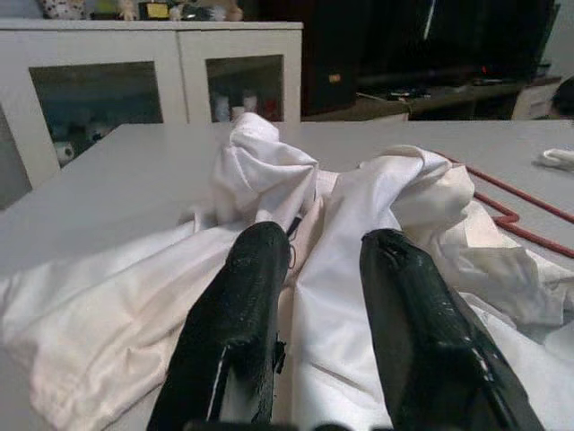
**Question:** Checking: how far is the spot at (137, 208) from my camera right now in mm? A rough figure will do.
**Answer:** Approximately 399 millimeters

**Question:** which is deeper the spot at (145, 38) or the spot at (490, 178)
**Answer:** The spot at (145, 38)

**Question:** How much is the distance from the spot at (351, 387) to the spot at (250, 109) in mm? A rough figure will do.
**Answer:** Approximately 1123 millimeters

**Question:** Along the viewing direction, how far away is the spot at (351, 387) in mm? A rough figure will do.
**Answer:** Approximately 164 millimeters

**Question:** From the camera's point of view, which is nearer: the spot at (86, 159) or the spot at (250, 109)?
**Answer:** The spot at (86, 159)

